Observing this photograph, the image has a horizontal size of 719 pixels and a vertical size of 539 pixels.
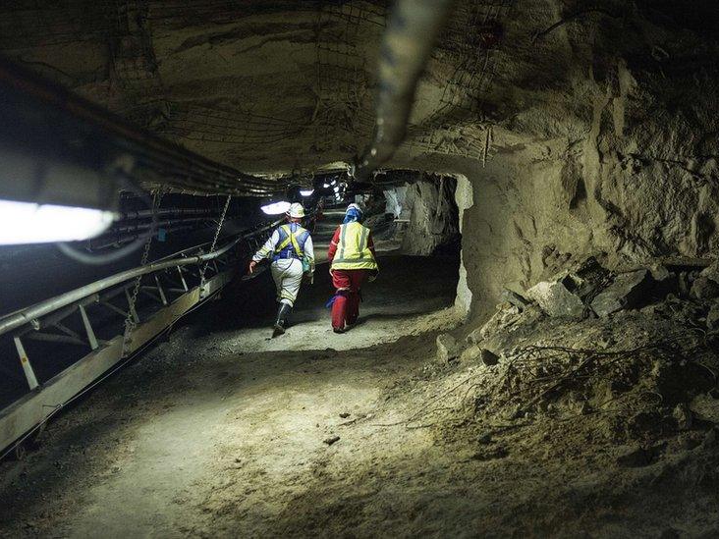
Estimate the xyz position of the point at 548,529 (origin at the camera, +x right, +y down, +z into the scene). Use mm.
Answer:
(896, 1232, 2476)

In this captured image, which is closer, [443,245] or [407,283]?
[407,283]

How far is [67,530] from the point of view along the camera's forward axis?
3.58 metres

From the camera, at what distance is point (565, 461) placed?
3027 millimetres

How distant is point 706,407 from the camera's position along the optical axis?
10.3 ft

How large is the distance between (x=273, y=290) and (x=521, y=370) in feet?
32.8

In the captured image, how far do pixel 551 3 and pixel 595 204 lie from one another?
73.6 inches

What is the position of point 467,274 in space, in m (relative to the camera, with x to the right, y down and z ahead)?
(1.58, 0.07, 7.75)

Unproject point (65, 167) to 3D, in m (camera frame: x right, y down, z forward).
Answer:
(-1.71, -0.60, 3.26)

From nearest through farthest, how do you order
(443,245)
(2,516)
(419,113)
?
(2,516) < (419,113) < (443,245)

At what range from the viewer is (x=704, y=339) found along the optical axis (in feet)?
12.1

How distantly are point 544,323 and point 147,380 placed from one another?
4890 mm

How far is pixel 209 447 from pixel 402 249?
51.3 ft

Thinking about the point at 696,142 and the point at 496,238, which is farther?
the point at 496,238

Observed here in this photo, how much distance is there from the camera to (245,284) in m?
14.4

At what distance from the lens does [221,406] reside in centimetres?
566

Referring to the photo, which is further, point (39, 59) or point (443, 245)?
point (443, 245)

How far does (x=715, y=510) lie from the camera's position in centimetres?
232

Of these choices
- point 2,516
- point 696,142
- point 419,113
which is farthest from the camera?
point 419,113

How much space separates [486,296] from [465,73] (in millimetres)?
3380

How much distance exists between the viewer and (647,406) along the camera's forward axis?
10.7 ft

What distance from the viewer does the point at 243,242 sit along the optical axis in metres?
15.9

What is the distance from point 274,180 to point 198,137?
94.0 inches
